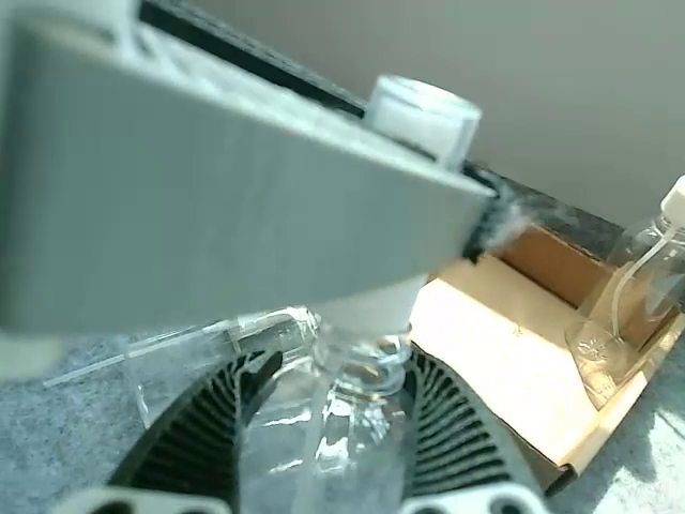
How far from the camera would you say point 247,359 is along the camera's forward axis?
0.115m

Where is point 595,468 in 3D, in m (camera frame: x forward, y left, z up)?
(0.251, -0.125, -0.109)

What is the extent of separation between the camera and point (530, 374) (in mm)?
292

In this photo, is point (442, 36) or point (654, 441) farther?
point (442, 36)

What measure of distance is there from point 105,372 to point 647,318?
12.31 inches

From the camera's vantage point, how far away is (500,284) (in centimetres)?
35.2

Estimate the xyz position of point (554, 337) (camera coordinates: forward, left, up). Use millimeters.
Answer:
(318, -132, -53)

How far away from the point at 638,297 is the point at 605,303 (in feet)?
0.070

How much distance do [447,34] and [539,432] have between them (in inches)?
13.82

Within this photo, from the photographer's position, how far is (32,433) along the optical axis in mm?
229

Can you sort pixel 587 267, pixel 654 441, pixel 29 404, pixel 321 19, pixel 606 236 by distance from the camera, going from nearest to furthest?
pixel 29 404
pixel 654 441
pixel 587 267
pixel 606 236
pixel 321 19

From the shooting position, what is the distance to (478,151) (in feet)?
1.582

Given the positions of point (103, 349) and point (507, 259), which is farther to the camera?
point (507, 259)

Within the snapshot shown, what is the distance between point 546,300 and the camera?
1.134ft

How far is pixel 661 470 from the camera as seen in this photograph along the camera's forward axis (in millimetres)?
254

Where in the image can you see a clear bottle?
[343, 427]

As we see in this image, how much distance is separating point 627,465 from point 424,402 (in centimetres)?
21.6

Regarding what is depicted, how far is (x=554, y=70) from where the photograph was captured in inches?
16.04
